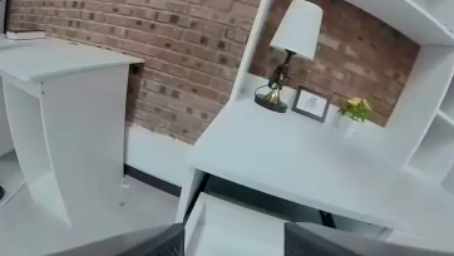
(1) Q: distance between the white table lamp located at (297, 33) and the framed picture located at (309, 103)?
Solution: That's roughly 312 mm.
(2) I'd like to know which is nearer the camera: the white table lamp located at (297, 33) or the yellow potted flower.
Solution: The white table lamp, I think.
